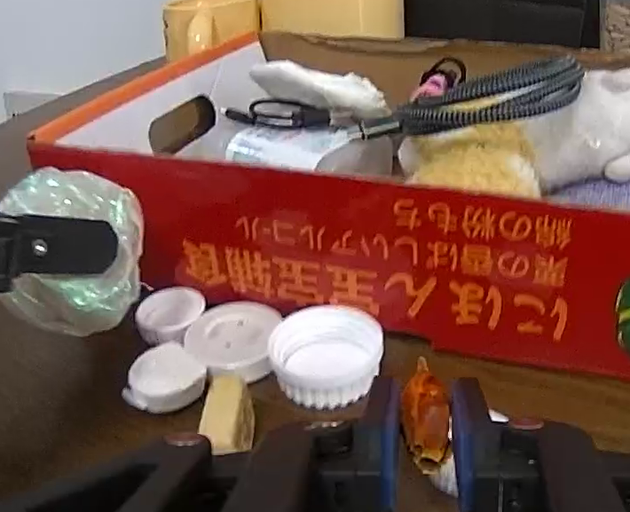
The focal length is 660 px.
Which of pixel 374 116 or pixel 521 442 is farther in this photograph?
pixel 374 116

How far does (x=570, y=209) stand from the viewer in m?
0.192

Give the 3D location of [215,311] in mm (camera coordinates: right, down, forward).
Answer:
(-41, 23, 266)

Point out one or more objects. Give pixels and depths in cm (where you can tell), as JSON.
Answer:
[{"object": "coiled cable", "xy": [495, 94]}, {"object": "plush toy", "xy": [565, 137], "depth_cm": 27.2}, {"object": "small orange wrapped candy", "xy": [426, 413]}, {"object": "box", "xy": [511, 271], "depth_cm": 21.3}, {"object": "beige block", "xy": [227, 404], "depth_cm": 20.2}]

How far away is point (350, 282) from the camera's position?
9.58 inches

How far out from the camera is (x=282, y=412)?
227 millimetres

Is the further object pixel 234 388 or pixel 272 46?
pixel 272 46

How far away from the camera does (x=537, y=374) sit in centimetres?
22.9

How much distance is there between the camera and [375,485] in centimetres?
9.0

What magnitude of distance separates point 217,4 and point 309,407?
45.6 centimetres

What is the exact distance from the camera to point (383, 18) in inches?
23.13

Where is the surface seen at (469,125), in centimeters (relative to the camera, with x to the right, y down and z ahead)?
(6.2, -5.3, 26.0)

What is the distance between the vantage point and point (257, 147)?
0.328 metres

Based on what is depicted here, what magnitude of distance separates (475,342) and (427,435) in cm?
10.9

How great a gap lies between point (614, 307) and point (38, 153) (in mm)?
248

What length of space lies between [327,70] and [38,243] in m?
0.320

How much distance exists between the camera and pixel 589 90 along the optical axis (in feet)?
0.882

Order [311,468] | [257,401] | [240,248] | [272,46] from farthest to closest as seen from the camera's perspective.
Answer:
[272,46]
[240,248]
[257,401]
[311,468]
